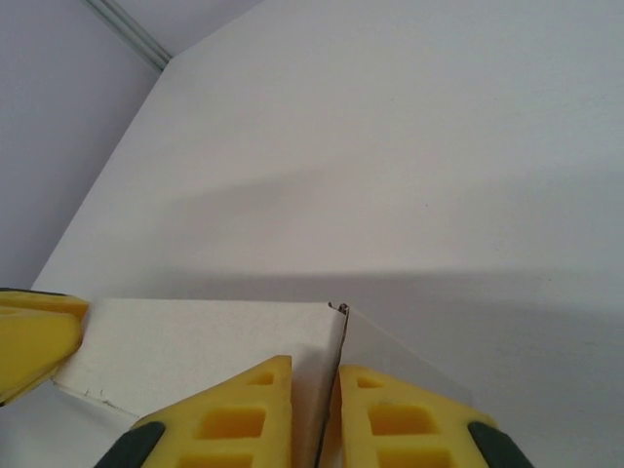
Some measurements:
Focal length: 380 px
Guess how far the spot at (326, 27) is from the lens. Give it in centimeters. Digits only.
41.4
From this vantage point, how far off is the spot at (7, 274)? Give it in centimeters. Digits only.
61.3
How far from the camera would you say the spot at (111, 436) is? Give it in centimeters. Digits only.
29.1
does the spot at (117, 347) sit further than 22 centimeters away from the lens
No.
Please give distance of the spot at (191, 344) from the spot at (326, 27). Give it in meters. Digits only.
0.393
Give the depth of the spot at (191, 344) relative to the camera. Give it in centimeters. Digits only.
12.6
